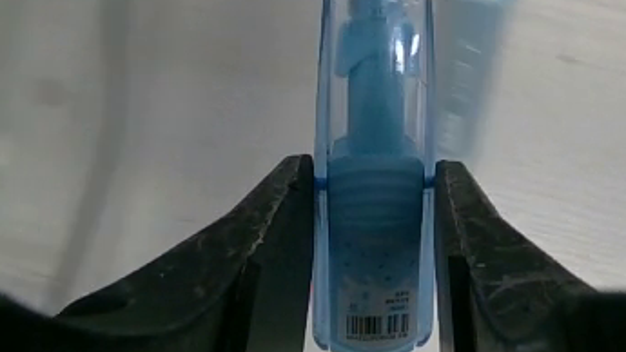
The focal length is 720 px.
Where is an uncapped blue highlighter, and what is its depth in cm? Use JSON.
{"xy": [470, 26], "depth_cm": 24.9}
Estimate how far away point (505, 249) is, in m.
0.095
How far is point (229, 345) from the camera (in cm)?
7.3
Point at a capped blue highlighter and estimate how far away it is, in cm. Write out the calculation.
Pixel: (374, 53)
Opposite edges: (314, 157), (435, 160)
Span in pixels = √((435 − 314)² + (160 − 157)²) = 121 px
True span ≈ 2.4 cm
Distance = focal length × true span ÷ span in pixels = 720 × 2.4 ÷ 121 = 14.3 cm
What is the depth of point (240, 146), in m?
0.257
